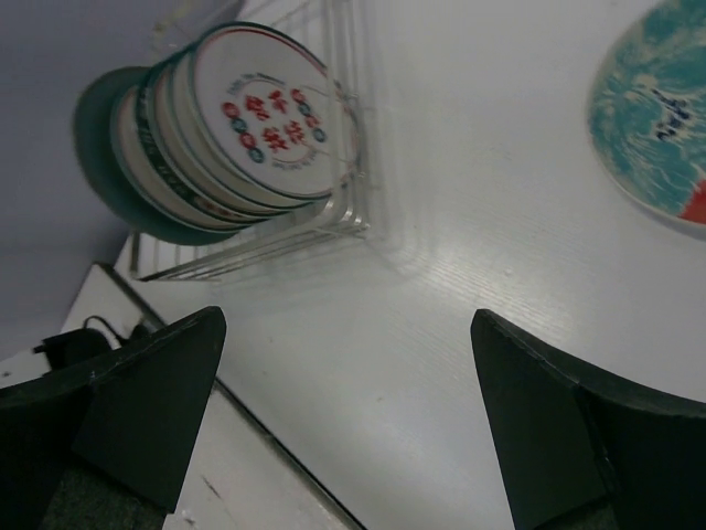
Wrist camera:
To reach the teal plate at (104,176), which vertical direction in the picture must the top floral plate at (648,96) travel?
down
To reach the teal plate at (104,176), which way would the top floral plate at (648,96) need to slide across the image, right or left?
left
